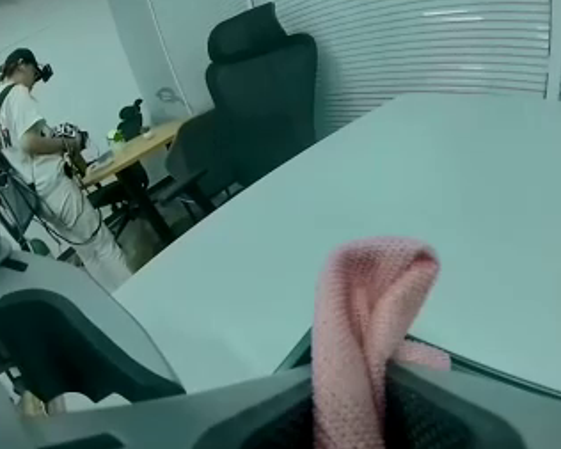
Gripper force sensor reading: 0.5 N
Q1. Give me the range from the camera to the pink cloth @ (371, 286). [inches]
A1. 3.7 inches

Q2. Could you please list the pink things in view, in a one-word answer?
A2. Cloth

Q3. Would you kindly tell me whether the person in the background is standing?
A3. Yes, they are.

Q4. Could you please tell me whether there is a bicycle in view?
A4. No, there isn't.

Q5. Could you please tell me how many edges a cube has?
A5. A cube has 12 edges.

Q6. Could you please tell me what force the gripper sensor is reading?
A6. The gripper force sensor is reading 0.5 N.

